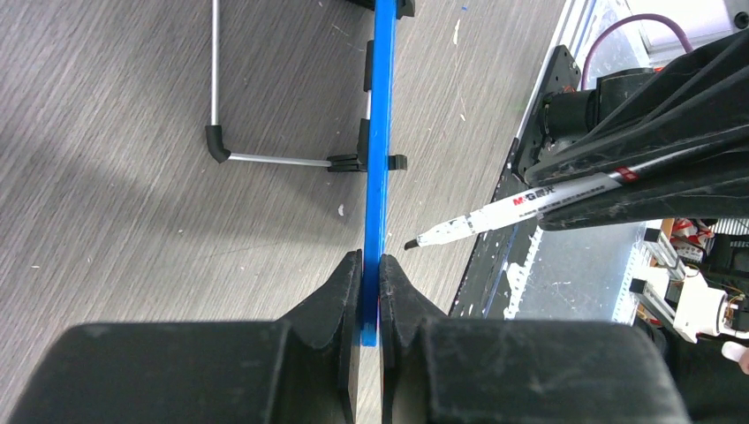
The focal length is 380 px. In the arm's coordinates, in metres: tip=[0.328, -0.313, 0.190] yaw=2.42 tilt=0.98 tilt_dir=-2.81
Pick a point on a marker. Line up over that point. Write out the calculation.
Marker: at (512, 210)
Going straight down, the gripper lands at: (236, 225)
Offset right in the picture ≈ 0.039 m
Offset up in the picture ≈ 0.019 m
Picture right, in the arm's axes = (cos(yaw), sin(yaw)) = (cos(2.42), sin(2.42)) = (-0.751, 0.661)
Picture up, in the arm's axes = (-sin(yaw), cos(yaw)) = (-0.661, -0.751)
Move = offset right · picture right + offset up · picture up = 0.039 · (-0.751, 0.661) + 0.019 · (-0.661, -0.751) = (-0.042, 0.012) m
Target = tip + move = (0.328, -0.313) + (-0.042, 0.012) = (0.286, -0.301) m
Length of the move = √((-0.042)² + 0.012²) = 0.044 m
Already lined up (within 0.02 m)? 0.044 ≥ 0.02, so no
